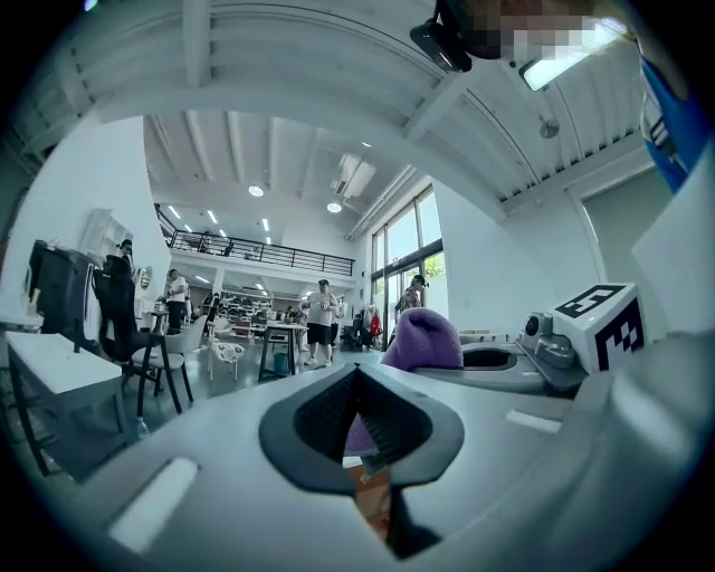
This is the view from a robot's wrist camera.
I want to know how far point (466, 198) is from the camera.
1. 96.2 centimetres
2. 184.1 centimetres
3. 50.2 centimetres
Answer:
2.
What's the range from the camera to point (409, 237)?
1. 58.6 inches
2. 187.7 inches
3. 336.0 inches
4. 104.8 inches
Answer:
2.
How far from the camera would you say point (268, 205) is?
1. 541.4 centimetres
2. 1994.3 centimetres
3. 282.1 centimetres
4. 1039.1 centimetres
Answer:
1.
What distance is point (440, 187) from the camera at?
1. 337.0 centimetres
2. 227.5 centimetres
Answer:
1.
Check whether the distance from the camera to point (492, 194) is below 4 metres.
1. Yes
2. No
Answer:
1.
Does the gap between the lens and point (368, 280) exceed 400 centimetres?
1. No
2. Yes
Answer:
2.
